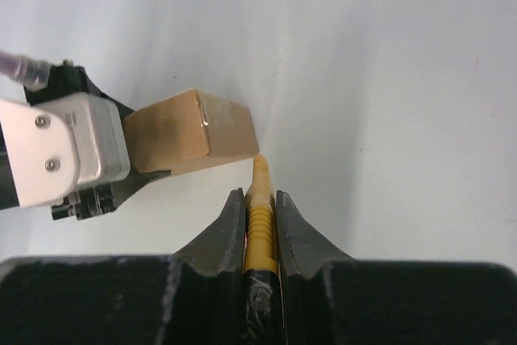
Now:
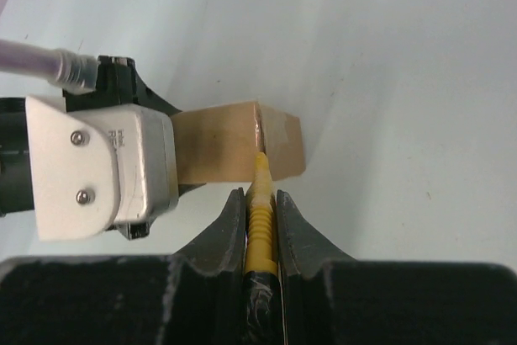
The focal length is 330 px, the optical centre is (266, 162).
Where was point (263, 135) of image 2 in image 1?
[205, 115]
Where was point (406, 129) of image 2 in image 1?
[338, 96]
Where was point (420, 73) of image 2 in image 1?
[346, 46]
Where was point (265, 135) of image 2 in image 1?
[206, 115]
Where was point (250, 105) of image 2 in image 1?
[192, 92]
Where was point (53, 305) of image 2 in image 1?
on the gripper
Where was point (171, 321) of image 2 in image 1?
on the gripper
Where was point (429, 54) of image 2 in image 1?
[351, 27]
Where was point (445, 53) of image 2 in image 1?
[364, 25]
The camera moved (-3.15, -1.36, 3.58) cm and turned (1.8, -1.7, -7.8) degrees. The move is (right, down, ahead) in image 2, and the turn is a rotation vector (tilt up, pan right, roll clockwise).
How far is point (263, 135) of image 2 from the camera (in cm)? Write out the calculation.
Match in image 1: (205, 115)
Lens distortion: small
With the camera's turn undone = (205, 115) rotated by (-1.8, 1.7, 7.8) degrees = (221, 119)
Shift in x = 221 − 263 = -42 px
Pixels from centre = 221 − 266 = -45 px
Depth = (focal length × move right − pixels from centre × move ahead) ÷ shift = (330 × (-3.15) − (-45) × 3.58) ÷ (-42) = (-1039.5 − (-161.1)) ÷ (-42) = -878.4 ÷ (-42) = 20.9 cm
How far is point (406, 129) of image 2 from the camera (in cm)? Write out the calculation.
Match in image 1: (338, 96)
Lens distortion: small
With the camera's turn undone = (338, 96) rotated by (-1.8, 1.7, 7.8) degrees = (356, 117)
Shift in x = 356 − 406 = -50 px
Pixels from centre = 356 − 266 = 90 px
Depth = (focal length × move right − pixels from centre × move ahead) ÷ shift = (330 × (-3.15) − 90 × 3.58) ÷ (-50) = (-1039.5 − 322.2) ÷ (-50) = -1361.7 ÷ (-50) = 27.2 cm
